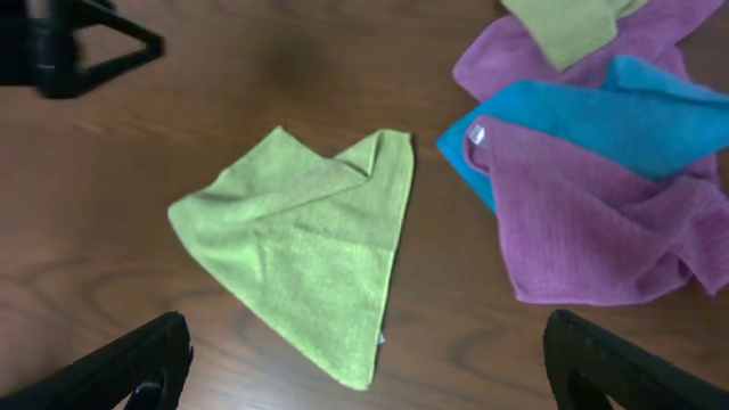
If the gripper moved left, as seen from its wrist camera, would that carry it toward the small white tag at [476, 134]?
No.
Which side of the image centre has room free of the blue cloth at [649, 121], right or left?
Left.
